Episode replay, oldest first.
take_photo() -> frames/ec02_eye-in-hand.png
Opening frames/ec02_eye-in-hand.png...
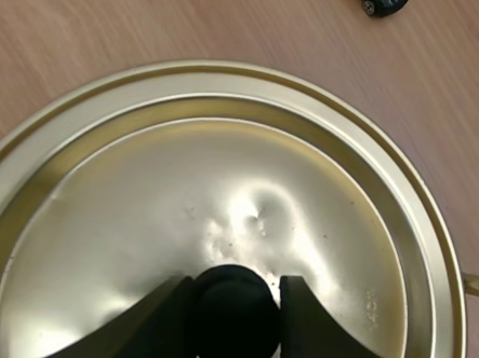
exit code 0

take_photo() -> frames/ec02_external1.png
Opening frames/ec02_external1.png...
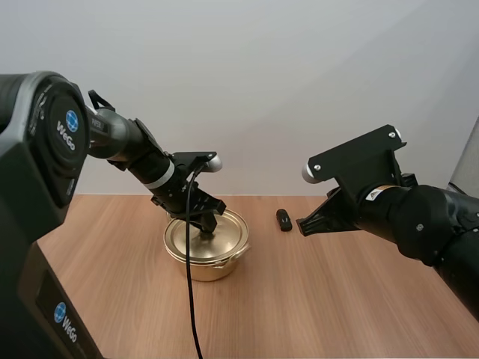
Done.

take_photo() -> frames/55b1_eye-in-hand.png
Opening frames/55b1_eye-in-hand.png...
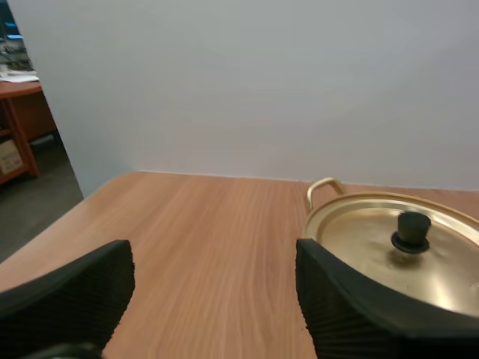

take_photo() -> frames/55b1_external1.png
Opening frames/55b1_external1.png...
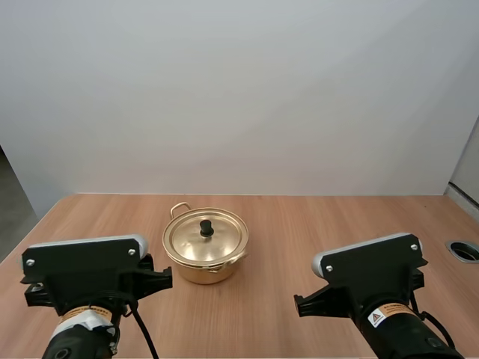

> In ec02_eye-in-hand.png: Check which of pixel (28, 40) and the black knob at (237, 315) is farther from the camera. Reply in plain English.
The more distant is pixel (28, 40).
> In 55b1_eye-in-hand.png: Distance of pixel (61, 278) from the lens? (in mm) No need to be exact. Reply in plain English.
80mm or so.
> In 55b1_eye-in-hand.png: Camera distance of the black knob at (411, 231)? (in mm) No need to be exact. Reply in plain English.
The depth is 218mm.
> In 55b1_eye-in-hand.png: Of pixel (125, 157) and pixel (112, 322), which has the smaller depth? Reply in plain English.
It looks like pixel (112, 322) is nearer.
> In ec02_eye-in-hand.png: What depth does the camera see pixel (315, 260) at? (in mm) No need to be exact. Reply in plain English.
Close to 146mm.
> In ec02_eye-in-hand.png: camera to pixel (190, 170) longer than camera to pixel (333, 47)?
No.
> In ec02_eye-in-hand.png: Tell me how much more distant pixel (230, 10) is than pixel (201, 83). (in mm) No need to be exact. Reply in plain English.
Just about 92mm.
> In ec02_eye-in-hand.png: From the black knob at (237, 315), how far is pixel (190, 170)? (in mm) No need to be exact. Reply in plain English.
I get 53mm.
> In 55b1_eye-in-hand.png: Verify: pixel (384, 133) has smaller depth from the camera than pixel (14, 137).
Yes.
